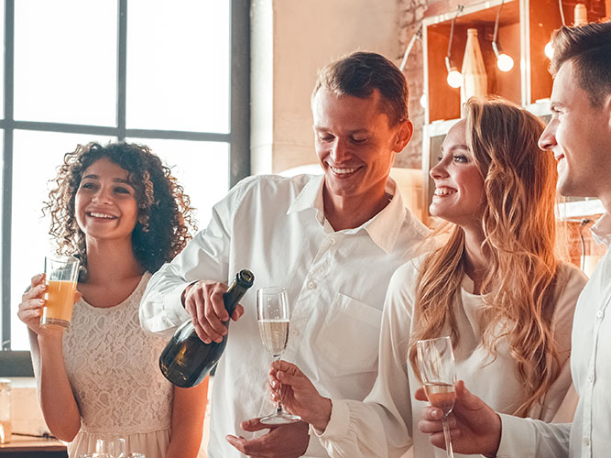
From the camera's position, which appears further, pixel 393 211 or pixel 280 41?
pixel 280 41

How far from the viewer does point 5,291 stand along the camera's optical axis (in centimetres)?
484

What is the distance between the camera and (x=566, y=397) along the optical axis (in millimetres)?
1926

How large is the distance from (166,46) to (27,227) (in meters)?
1.25

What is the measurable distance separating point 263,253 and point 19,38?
3.02 meters

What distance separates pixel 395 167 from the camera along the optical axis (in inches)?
207

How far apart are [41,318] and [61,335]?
205 millimetres

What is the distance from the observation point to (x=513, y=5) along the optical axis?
4.38 m

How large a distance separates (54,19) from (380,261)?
3.28 m

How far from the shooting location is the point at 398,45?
18.2 feet

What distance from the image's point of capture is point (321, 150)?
2.34m

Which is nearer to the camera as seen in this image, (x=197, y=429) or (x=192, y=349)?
(x=192, y=349)

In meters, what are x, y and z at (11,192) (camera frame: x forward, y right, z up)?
(4.87, -1.48, 0.18)

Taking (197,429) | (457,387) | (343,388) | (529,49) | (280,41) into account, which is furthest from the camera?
(280,41)

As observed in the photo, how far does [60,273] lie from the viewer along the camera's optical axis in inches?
94.4

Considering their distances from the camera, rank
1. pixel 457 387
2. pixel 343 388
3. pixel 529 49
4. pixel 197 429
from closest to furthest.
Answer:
1. pixel 457 387
2. pixel 343 388
3. pixel 197 429
4. pixel 529 49

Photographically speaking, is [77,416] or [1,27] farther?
[1,27]

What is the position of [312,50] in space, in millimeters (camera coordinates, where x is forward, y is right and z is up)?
(5309, 38, 960)

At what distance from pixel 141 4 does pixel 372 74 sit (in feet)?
10.6

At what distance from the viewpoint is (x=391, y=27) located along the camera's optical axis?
556cm

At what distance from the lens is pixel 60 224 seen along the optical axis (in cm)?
299

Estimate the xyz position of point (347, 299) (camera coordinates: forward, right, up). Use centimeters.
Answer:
(230, 10, -17)

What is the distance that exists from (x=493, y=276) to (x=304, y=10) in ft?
11.4
